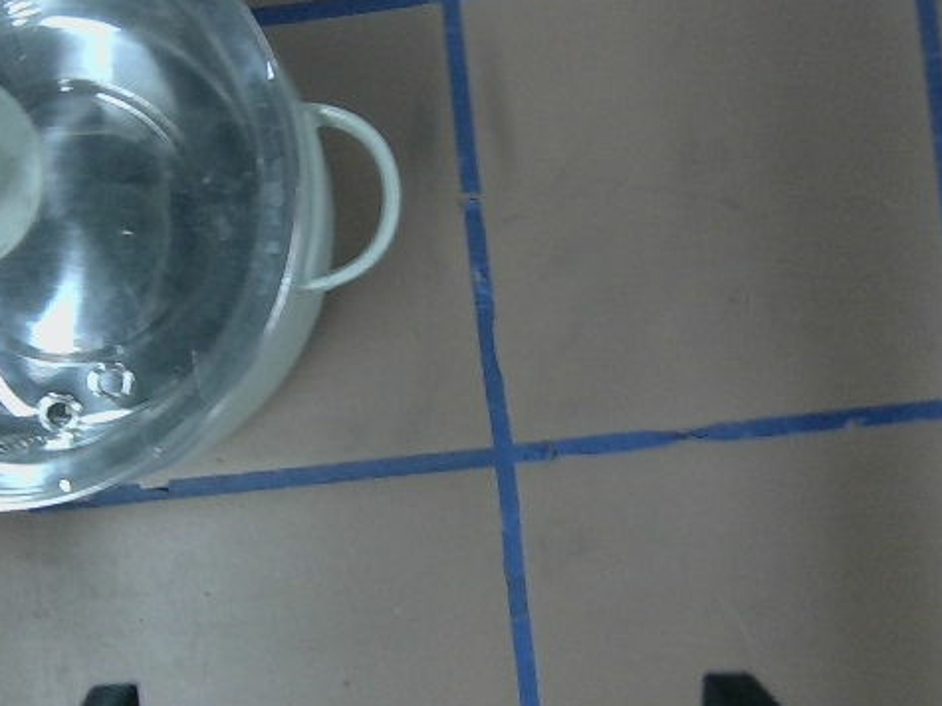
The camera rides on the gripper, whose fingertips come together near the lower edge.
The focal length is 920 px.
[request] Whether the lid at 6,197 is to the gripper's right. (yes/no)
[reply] no
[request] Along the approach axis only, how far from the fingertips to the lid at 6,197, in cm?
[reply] About 15.1 cm along the axis.
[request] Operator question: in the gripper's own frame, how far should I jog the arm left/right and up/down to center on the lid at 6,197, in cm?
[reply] Shift 12.4 cm to the left and 10.0 cm up.
